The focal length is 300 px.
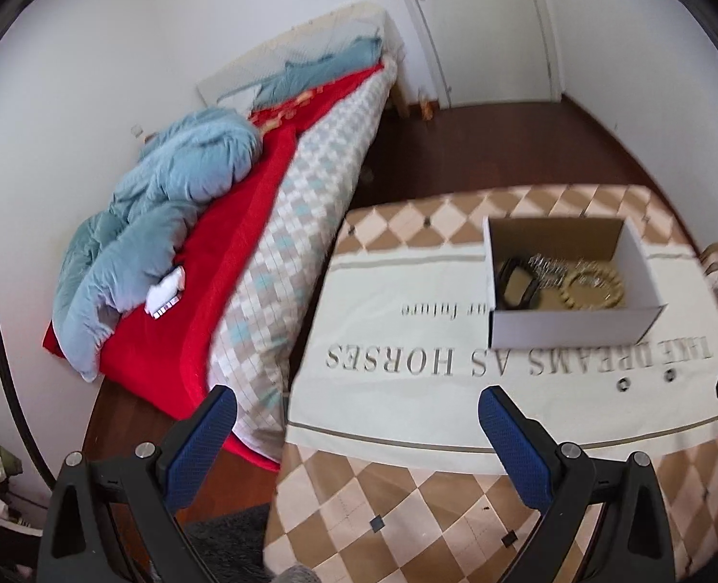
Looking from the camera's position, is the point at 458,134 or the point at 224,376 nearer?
the point at 224,376

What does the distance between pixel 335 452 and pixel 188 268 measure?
0.416 metres

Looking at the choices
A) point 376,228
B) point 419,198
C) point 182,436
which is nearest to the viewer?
point 182,436

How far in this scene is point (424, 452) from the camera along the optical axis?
9.34 inches

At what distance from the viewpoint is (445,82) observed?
1.627 metres

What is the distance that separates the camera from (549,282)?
28.9 centimetres

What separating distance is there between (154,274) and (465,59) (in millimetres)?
2131

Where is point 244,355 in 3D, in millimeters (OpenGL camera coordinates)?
(-157, -87, -378)

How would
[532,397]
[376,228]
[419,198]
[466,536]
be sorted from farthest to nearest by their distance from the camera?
[419,198]
[376,228]
[532,397]
[466,536]

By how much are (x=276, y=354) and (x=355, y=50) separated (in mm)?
1789

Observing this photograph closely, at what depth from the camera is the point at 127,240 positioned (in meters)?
0.483

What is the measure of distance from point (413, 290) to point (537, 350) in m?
0.163

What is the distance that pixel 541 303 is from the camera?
0.280 meters

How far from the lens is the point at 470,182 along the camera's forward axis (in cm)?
116.2

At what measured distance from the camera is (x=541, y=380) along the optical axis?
0.235m

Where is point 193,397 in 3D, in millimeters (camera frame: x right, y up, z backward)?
(-237, -149, -354)

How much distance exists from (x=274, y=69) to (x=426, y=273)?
212.8cm

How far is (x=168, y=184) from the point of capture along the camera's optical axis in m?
0.616

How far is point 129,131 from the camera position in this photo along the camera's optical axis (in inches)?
51.99

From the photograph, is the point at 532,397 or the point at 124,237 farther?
the point at 124,237

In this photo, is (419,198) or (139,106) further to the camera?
(139,106)

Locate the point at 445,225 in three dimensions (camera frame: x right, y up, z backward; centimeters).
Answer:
(12.4, 9.5, -40.3)

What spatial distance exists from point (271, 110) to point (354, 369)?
1652mm
